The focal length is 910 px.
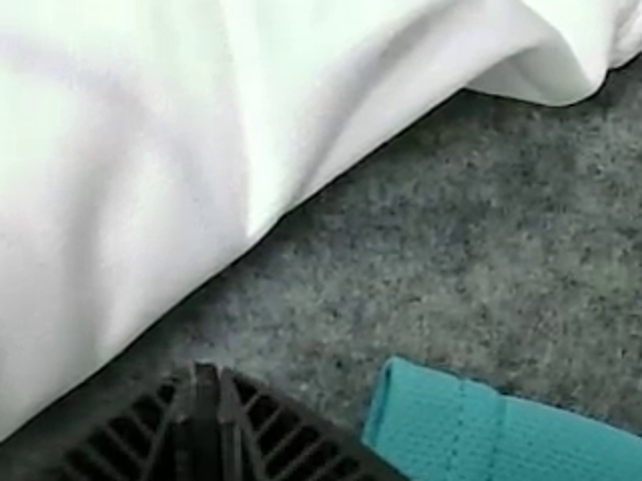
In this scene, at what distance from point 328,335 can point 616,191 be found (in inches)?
2.32

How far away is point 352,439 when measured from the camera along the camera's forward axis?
110mm

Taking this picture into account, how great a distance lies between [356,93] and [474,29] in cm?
1.9

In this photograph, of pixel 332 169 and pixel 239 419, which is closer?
pixel 239 419

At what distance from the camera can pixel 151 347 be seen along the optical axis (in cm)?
15.5

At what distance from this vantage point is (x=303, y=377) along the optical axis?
15.7 centimetres

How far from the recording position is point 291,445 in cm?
11.0

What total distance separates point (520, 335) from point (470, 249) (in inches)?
0.68

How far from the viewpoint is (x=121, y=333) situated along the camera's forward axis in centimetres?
13.5

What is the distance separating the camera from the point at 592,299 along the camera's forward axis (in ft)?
0.54

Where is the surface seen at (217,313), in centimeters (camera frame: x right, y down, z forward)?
(-1.8, 1.3, 15.7)

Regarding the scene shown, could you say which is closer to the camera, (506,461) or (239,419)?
(239,419)

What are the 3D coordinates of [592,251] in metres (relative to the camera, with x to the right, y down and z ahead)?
(0.048, 0.002, 0.167)

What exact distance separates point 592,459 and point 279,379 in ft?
0.17

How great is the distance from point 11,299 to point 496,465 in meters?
0.08

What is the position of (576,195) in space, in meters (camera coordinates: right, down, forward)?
(0.046, -0.008, 0.169)

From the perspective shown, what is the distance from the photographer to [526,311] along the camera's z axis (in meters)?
0.16

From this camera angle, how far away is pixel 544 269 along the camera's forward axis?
16.5 centimetres

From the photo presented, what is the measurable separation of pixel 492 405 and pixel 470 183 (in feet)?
0.14

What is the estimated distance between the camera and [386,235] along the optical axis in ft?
0.54
